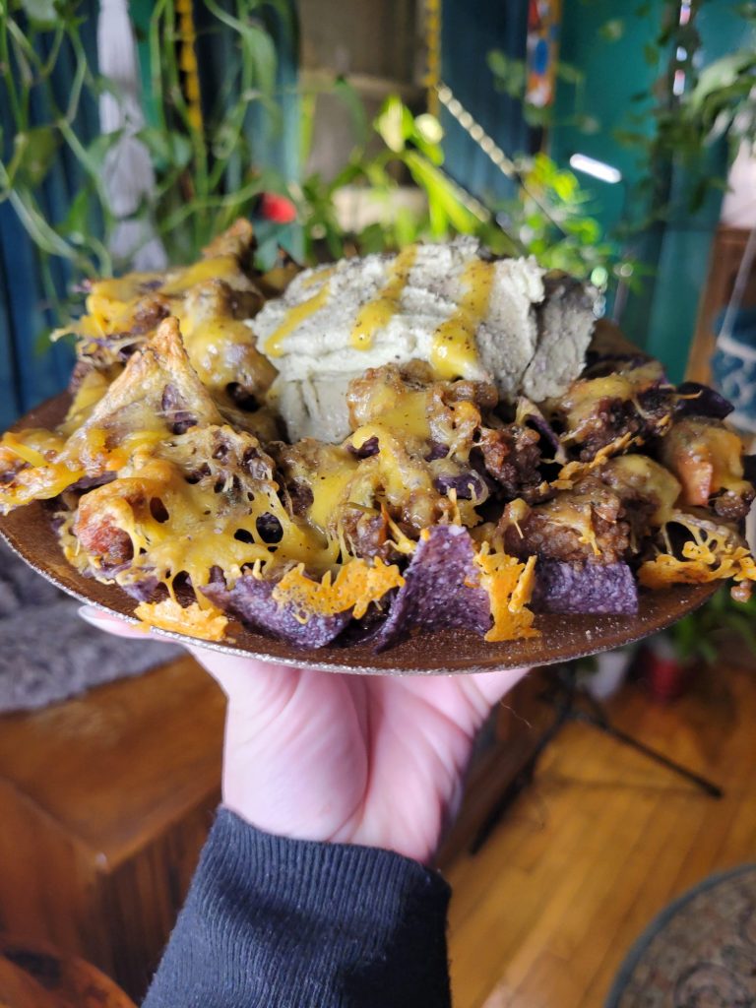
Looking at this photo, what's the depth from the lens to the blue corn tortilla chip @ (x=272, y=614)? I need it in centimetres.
29.8
